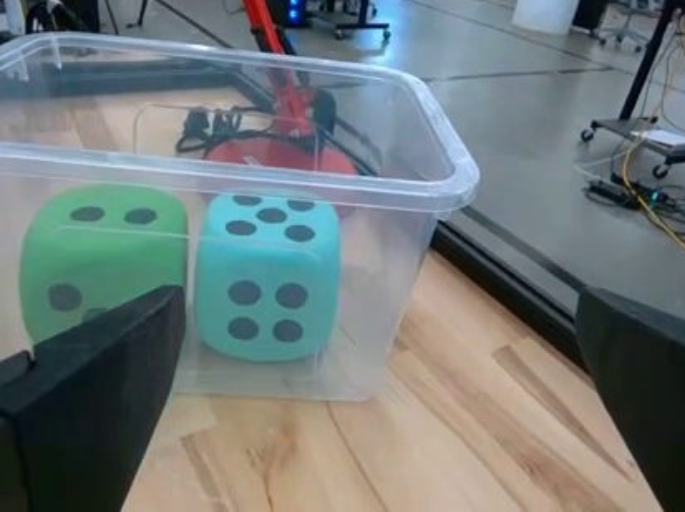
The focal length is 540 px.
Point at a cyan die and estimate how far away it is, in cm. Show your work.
Pixel: (267, 256)
Endpoints: (197, 274), (339, 282)
Size in pixels = √((339 − 197)² + (282 − 274)²) = 142 px
Actual size ≈ 6.6 cm
Distance = focal length × actual size ÷ size in pixels = 540 × 6.6 ÷ 142 = 25.1 cm
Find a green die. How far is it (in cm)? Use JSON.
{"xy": [105, 244], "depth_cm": 23.5}
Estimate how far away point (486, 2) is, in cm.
633.2
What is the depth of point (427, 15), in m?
5.663
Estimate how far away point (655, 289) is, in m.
2.049
